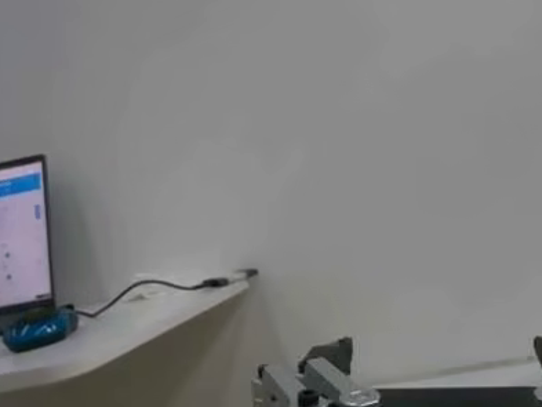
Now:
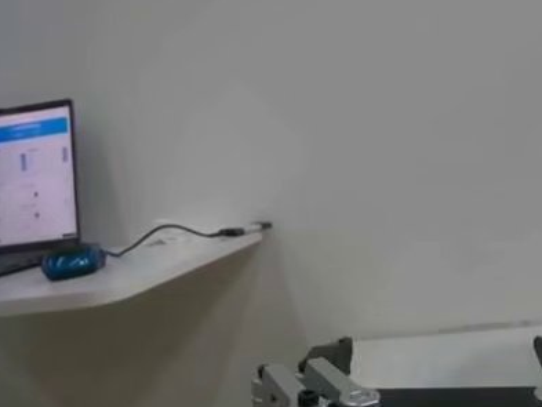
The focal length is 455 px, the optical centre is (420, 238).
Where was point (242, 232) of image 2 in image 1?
[226, 282]
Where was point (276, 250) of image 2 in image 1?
[263, 297]
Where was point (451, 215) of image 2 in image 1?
[444, 251]
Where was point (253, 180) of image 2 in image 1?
[236, 226]
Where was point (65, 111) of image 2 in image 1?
[37, 167]
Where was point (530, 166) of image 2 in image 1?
[521, 195]
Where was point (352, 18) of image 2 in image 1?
[330, 57]
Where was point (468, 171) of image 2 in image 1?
[458, 204]
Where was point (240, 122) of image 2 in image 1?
[220, 167]
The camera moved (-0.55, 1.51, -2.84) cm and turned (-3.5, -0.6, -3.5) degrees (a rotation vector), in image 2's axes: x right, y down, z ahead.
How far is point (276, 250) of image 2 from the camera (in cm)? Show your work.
In image 1: (263, 297)
Lens distortion: small
Without the rotation = (263, 297) rotated by (3.5, 0.6, 3.5) degrees = (267, 259)
Parallax in x = 267 - 276 = -9 px, too small to triangulate
Estimated depth ~ 76.7 cm
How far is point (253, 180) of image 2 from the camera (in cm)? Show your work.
In image 1: (236, 226)
Lens distortion: small
Without the rotation = (236, 226) rotated by (3.5, 0.6, 3.5) degrees = (243, 187)
Parallax in x = 243 - 253 = -10 px
Pixels from centre = 243 - 420 = -177 px
Depth = (focal length * move right - pixels from centre * move ahead) / parallax = (455 * (-0.55) - (-177) * (-2.84)) / (-10) = (-250.25 - 502.68) / (-10) = -752.93 / (-10) = 75.3 cm
